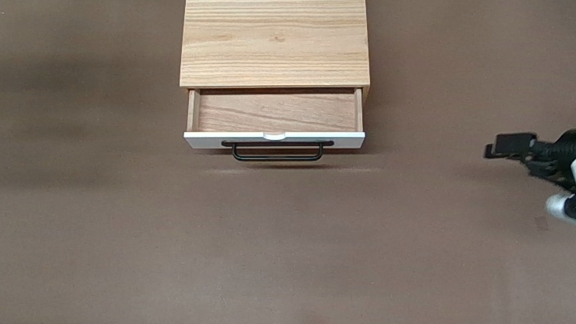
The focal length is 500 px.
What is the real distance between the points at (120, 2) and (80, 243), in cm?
57.4
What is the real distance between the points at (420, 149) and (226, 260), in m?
0.476
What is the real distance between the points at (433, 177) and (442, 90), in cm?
20.6
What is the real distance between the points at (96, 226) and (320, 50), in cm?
58.8
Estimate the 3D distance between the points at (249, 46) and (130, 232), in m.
0.462
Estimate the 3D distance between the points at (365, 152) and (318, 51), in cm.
27.9
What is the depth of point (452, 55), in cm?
117.6
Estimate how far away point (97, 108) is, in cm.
113.6
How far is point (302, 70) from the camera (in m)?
0.926
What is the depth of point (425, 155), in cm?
109.4
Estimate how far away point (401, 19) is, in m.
1.203
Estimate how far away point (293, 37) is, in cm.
94.8
